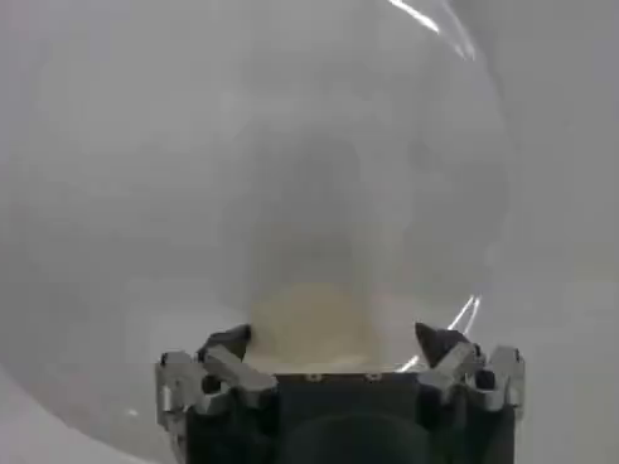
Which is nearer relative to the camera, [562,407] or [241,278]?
[241,278]

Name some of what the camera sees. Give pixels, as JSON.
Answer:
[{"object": "cream bun", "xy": [310, 324]}]

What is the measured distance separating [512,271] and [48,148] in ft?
0.939

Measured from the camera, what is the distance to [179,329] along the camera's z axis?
23.4cm

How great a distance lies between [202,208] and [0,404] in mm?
155

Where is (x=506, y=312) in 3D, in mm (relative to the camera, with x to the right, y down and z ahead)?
(131, 53, 269)

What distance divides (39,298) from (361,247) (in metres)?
0.181

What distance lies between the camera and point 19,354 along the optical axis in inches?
8.52

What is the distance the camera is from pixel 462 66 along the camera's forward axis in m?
0.243

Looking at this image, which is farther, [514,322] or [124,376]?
[514,322]

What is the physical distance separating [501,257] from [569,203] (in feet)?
0.210

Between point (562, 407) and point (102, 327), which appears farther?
point (562, 407)

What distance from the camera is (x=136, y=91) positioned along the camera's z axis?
22.7 centimetres

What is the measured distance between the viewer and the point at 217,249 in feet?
0.780

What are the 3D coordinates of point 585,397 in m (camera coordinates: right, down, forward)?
(0.193, 0.116, 0.280)

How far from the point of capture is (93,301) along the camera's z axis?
226mm

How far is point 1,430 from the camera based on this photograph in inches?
8.89

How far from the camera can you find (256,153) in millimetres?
241
